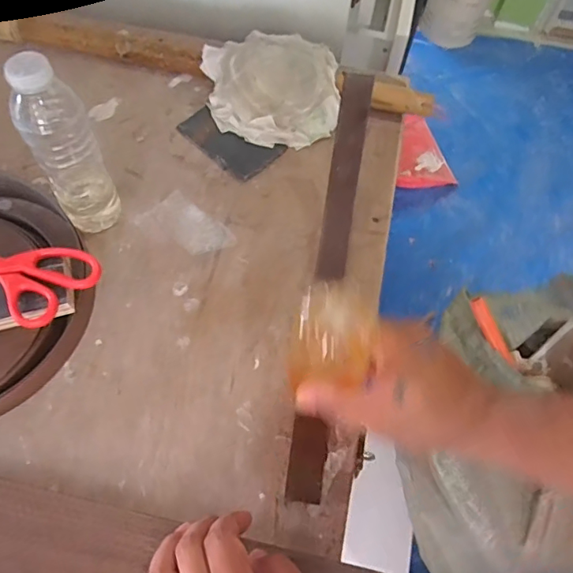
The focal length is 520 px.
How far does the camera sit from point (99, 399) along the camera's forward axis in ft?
1.490

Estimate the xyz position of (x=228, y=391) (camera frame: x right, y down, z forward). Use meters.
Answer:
(-0.052, 0.094, 0.464)

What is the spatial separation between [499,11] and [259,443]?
6.499 ft

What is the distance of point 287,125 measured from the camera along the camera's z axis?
0.594 m

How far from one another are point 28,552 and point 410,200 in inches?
50.78

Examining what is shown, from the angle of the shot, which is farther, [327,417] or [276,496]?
[276,496]

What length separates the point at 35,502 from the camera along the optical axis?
40.0 centimetres

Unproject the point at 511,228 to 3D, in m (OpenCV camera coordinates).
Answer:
(0.637, -0.165, 1.472)

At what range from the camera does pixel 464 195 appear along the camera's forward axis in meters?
1.504

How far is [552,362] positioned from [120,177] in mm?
611

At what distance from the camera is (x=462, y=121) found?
169.2 cm

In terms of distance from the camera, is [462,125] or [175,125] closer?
[175,125]

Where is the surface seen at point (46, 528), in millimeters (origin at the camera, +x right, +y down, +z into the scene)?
(-180, 181, 389)

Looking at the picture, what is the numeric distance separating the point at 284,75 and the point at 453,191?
104.3cm

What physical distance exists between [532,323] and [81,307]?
23.00 inches

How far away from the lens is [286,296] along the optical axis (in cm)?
50.9

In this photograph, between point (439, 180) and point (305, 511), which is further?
point (439, 180)

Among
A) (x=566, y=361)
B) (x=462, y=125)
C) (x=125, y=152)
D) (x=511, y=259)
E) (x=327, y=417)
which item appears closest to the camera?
(x=327, y=417)

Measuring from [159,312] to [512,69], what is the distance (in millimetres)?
1775

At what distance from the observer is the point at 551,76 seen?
1.769 meters

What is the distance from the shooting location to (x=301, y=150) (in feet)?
1.942

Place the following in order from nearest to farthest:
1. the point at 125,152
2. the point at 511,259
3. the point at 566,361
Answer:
the point at 125,152, the point at 566,361, the point at 511,259

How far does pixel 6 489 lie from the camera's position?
408mm
